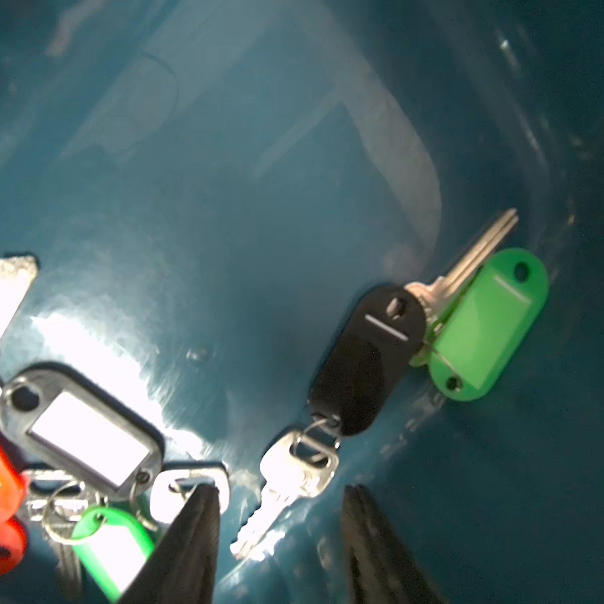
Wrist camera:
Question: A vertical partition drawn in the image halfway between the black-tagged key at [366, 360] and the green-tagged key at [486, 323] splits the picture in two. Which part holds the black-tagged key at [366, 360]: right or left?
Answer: Left

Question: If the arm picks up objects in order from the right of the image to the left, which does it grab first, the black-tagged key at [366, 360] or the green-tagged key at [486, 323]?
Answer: The green-tagged key

